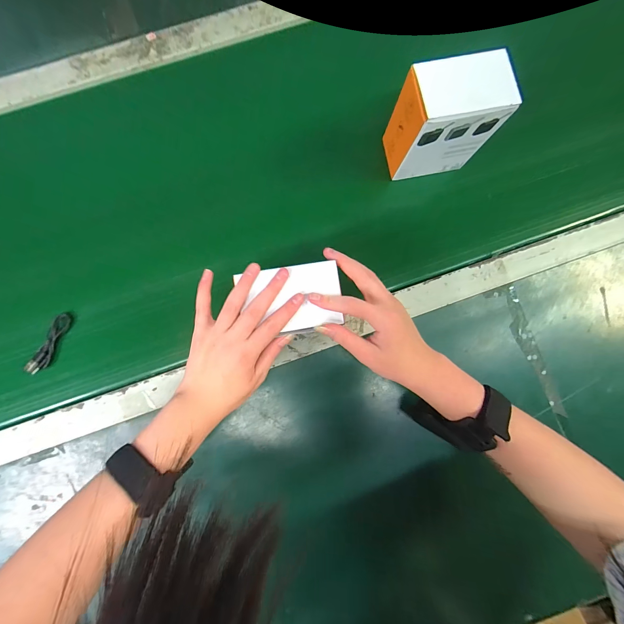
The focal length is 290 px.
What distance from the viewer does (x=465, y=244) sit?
39.6cm

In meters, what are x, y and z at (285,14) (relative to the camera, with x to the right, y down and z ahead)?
(-0.036, -0.408, 0.400)

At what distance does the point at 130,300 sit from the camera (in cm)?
38.3

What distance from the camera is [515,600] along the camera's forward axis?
367 millimetres

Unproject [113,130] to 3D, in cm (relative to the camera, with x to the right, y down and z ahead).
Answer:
(-26.0, -23.7, 38.0)

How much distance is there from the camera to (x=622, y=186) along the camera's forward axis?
405mm

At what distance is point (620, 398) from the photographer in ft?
1.256

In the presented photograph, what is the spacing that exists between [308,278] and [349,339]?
7.0cm

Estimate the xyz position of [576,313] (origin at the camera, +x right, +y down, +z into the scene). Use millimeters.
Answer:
(349, 2, 384)

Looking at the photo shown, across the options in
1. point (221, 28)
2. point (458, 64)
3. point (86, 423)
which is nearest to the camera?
point (458, 64)

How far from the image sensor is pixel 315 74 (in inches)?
15.01

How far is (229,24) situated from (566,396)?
669 millimetres

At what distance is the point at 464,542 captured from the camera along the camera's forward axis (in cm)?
41.6

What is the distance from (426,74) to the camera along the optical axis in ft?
0.937

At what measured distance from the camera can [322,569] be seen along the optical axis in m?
0.411

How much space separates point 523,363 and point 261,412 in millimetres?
345

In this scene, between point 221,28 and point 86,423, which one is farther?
point 221,28

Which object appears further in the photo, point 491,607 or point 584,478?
point 491,607

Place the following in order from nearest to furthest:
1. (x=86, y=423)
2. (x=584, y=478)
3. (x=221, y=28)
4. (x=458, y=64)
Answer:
(x=584, y=478) < (x=458, y=64) < (x=86, y=423) < (x=221, y=28)

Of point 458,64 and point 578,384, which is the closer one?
point 458,64

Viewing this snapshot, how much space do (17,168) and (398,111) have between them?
474mm

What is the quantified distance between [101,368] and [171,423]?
0.188 metres

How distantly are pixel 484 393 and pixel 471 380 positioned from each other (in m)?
0.015
